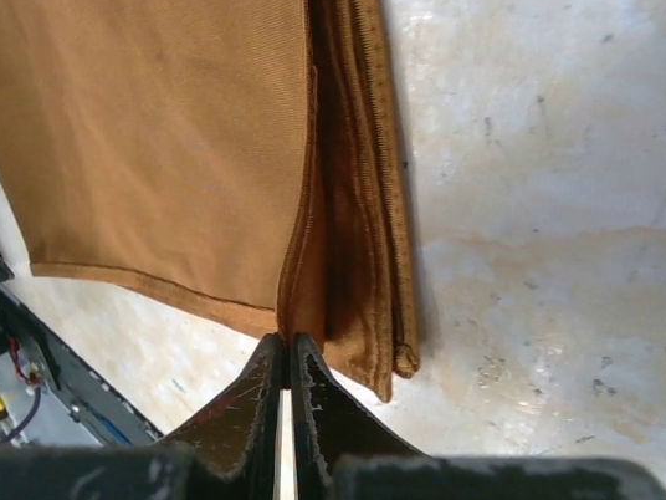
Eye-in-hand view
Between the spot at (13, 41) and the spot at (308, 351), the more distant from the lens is the spot at (13, 41).
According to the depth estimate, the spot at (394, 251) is 13.8 cm from the camera.
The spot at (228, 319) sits 21.1 cm from the camera.
